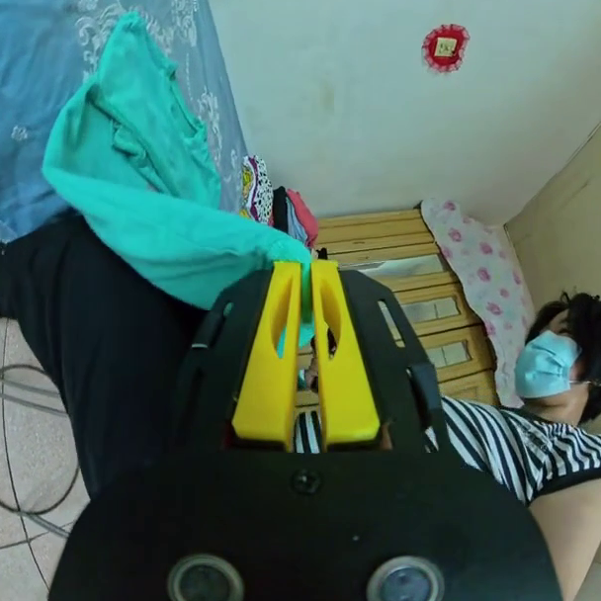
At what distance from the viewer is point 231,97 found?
1.232 metres

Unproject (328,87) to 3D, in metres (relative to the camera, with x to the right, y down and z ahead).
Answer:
(0.160, -1.234, 1.309)

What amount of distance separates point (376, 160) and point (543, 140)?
167.2cm

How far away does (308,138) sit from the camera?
67.16 inches

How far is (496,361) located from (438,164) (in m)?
1.758

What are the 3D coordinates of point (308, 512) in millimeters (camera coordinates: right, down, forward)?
(1, 42, 46)

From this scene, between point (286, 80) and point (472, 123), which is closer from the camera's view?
point (286, 80)

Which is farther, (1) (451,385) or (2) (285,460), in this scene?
(1) (451,385)

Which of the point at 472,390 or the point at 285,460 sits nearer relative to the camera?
the point at 285,460

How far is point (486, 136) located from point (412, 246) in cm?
121.1

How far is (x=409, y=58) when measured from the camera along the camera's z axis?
1.106 m

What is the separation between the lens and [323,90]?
1.329m

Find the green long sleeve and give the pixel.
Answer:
(145, 204)

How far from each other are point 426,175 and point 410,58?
3.933 feet

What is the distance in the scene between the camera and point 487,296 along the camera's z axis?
219.9 centimetres

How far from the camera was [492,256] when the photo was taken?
2352 mm

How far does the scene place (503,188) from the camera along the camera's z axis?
2.355 meters

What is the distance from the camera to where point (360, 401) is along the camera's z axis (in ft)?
0.232
